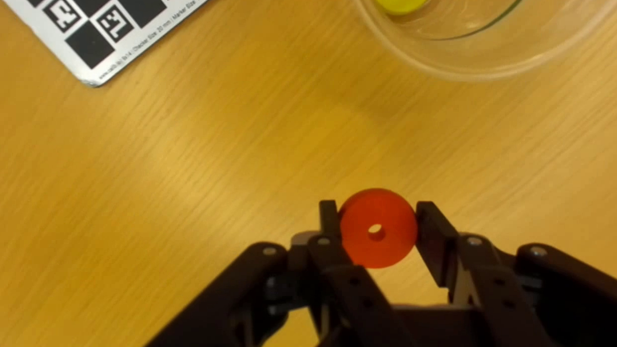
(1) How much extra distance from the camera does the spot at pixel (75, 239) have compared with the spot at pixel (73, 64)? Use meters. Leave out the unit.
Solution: 0.051
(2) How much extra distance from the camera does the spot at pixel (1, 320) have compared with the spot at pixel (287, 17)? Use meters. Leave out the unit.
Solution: 0.079
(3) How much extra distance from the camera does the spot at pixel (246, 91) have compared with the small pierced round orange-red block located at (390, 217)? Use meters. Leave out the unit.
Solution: 0.070
